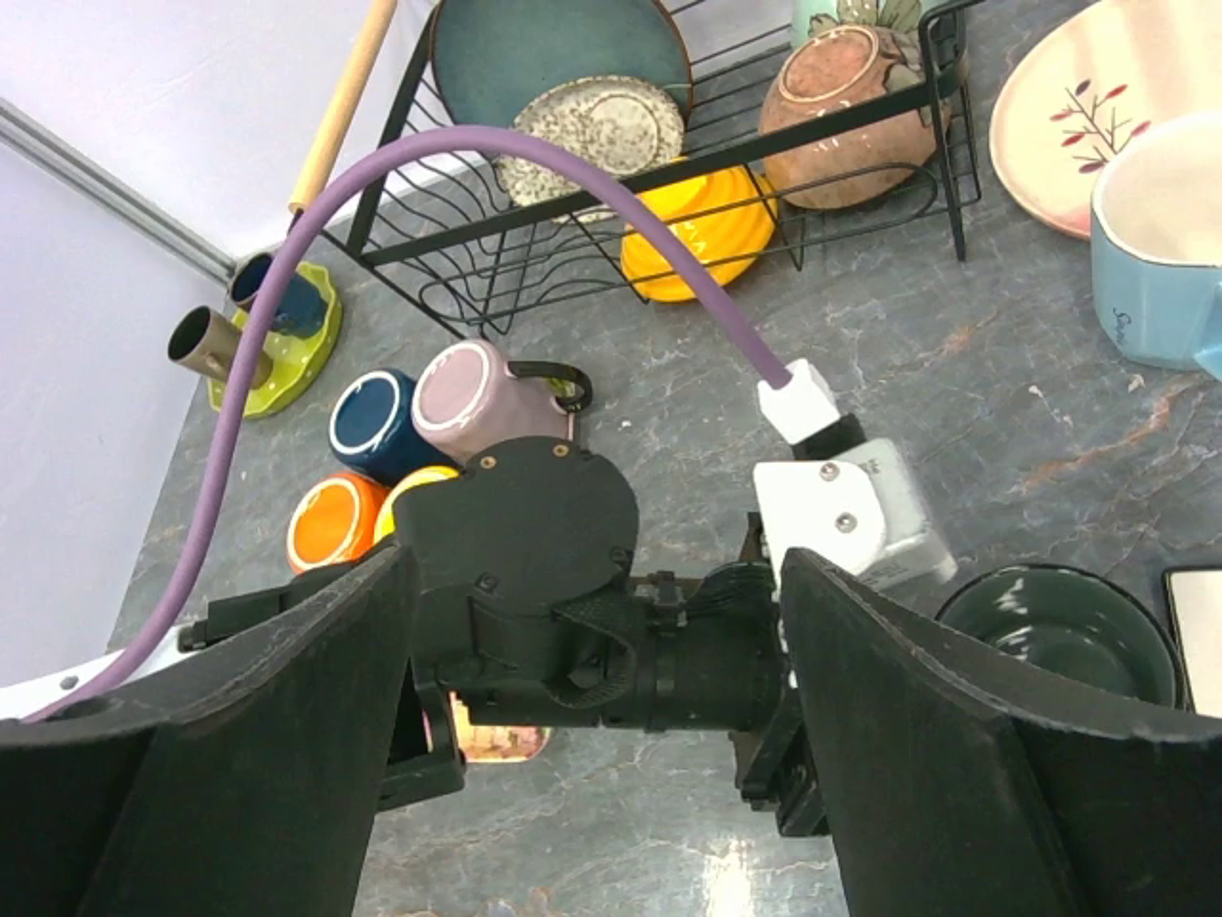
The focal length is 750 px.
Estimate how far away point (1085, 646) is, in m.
0.32
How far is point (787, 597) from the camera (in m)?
0.14
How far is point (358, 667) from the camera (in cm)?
11.2
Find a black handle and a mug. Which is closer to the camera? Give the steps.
Black handle: at (524, 367), depth ≈ 51.7 cm
Mug: at (1156, 201), depth ≈ 33.7 cm
Comparison: 33.7 < 51.7
Closer to the camera: mug
